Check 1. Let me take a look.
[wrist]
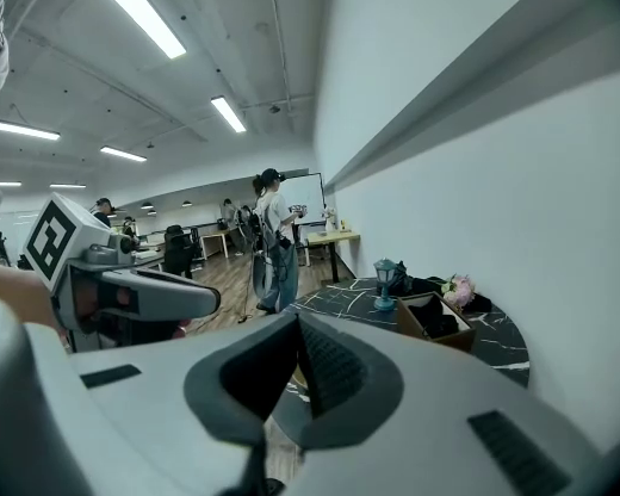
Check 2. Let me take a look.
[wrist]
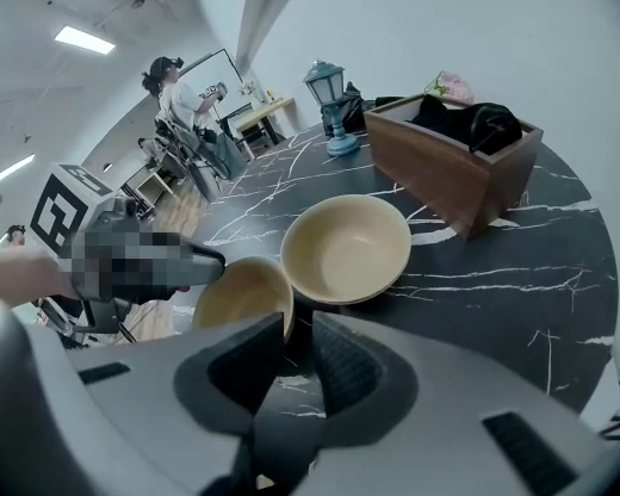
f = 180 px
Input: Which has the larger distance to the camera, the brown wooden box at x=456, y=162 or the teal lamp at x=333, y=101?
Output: The teal lamp.
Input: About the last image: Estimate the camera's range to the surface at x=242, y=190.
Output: 0.42 m.
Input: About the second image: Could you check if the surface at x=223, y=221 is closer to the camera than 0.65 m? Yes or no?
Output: Yes.
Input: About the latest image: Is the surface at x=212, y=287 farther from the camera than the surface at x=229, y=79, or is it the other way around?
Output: The surface at x=229, y=79.
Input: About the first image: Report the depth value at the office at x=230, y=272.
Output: 3.48 m.
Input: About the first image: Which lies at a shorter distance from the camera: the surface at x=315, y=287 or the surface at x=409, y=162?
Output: The surface at x=409, y=162.
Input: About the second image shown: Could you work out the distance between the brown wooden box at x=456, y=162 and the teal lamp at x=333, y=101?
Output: 0.26 m.
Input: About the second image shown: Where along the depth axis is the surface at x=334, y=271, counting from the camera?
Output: 0.20 m.
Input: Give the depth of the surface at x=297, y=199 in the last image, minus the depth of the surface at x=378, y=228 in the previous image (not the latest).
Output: -1.19 m.
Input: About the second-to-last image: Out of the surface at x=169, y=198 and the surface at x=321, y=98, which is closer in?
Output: The surface at x=321, y=98.
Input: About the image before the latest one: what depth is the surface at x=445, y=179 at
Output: 0.65 m.
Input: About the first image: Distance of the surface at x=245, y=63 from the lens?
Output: 1.59 m.
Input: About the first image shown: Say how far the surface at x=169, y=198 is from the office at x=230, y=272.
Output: 3.00 m.
